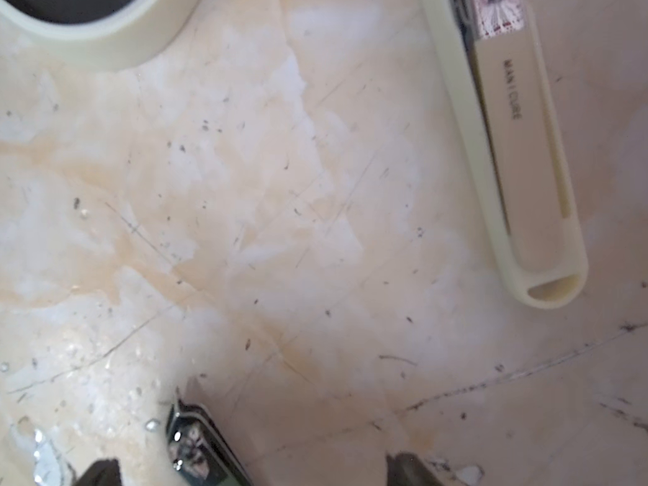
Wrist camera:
So how far away from us is the point at (220, 141) in this picture?
=> approx. 11.5 cm
Could you estimate how far the point at (618, 195) is from the camera?
=> approx. 13.4 cm
Depth estimate for the point at (174, 462), please.
=> approx. 10.3 cm
